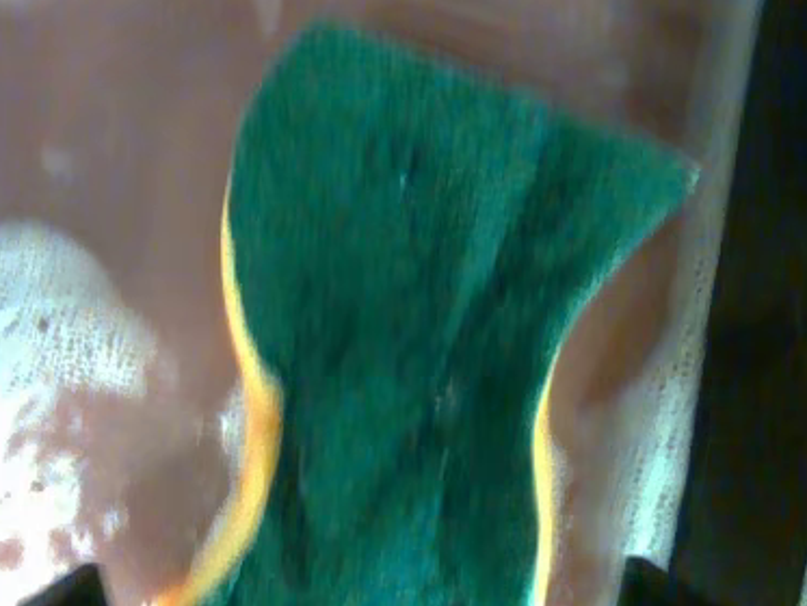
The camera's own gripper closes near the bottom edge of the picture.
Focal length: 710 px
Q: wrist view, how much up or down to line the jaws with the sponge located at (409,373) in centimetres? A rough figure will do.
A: 2 centimeters up
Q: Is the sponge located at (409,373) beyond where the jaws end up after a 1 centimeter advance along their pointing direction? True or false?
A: true
